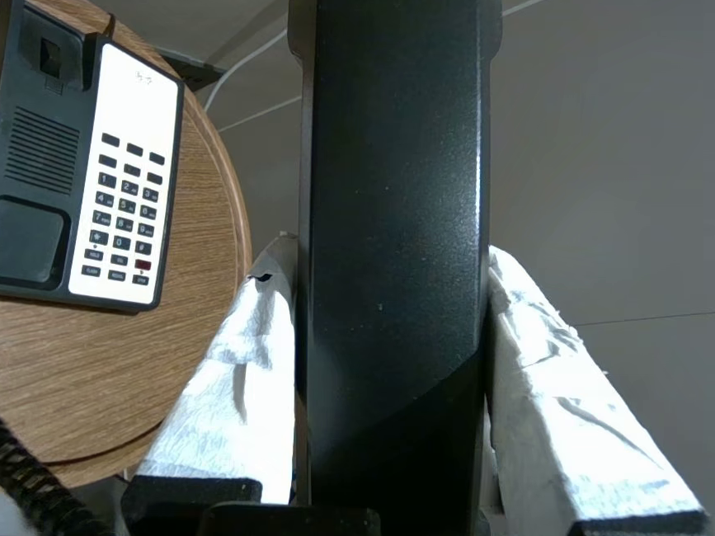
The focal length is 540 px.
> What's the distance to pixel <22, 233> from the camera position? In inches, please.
14.9 in
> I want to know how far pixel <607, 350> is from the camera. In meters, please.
0.794 m
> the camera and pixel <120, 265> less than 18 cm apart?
no
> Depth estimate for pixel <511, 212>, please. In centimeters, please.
87.7 cm
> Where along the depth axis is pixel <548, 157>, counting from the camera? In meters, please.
0.845 m
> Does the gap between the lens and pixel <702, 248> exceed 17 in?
yes
